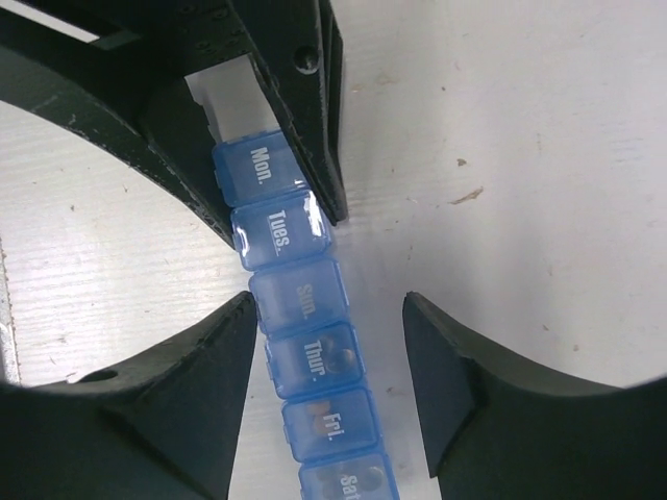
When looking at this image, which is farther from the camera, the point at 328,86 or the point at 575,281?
the point at 575,281

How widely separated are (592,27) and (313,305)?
17.9cm

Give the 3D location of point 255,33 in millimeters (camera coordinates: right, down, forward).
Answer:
(-20, -56, 103)

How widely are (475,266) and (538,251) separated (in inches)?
1.16

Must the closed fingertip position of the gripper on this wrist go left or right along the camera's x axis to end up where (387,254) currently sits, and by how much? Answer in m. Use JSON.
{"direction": "right", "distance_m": 0.026}

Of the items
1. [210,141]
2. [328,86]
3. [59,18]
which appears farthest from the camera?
[210,141]

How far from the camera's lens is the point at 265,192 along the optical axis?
170 millimetres

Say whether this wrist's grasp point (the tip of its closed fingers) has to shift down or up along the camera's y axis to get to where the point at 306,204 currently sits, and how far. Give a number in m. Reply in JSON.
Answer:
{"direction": "up", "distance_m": 0.038}

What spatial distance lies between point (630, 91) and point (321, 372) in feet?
0.62

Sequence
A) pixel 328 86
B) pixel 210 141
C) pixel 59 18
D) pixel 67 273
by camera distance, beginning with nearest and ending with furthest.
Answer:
pixel 59 18
pixel 328 86
pixel 210 141
pixel 67 273

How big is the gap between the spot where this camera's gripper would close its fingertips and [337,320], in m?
0.02

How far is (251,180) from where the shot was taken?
17.0 centimetres

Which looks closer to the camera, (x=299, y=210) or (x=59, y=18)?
(x=59, y=18)

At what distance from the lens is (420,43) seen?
189 mm

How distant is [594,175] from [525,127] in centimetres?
3.8

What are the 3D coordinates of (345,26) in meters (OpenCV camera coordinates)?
(0.005, -0.107, 0.191)

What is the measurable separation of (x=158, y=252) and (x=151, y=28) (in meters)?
0.10

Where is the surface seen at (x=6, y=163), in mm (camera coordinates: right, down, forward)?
(-166, -45, 202)

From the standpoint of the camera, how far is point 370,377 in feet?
0.63

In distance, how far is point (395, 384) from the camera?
0.19 meters

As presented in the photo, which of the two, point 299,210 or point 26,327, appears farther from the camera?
point 26,327

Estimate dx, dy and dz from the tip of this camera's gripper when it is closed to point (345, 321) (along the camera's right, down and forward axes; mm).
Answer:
(6, 11, 22)

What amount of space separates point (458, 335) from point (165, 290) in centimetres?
14.9

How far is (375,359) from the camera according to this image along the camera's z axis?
0.630 feet

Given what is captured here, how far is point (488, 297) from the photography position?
0.19 meters

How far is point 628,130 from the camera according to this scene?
18.3 centimetres

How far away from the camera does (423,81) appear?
0.19 metres
